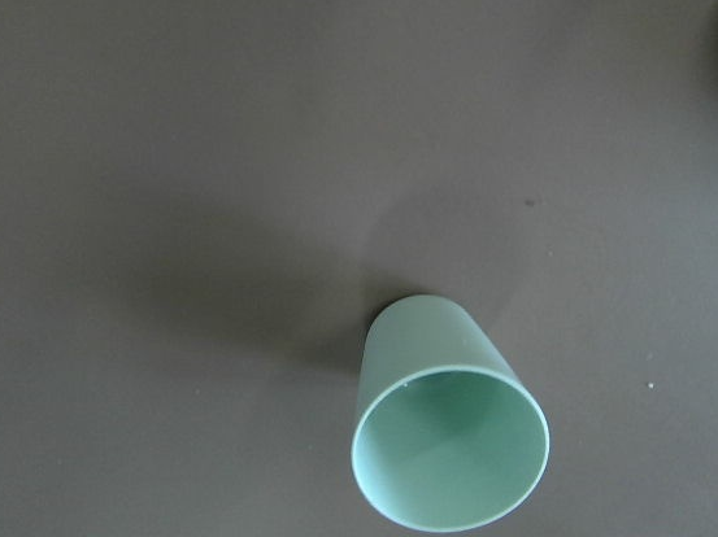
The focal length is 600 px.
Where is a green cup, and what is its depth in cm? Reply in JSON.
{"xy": [445, 435], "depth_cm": 27.3}
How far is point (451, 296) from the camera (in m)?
0.30
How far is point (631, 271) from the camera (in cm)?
30.3
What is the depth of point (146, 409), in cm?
30.9
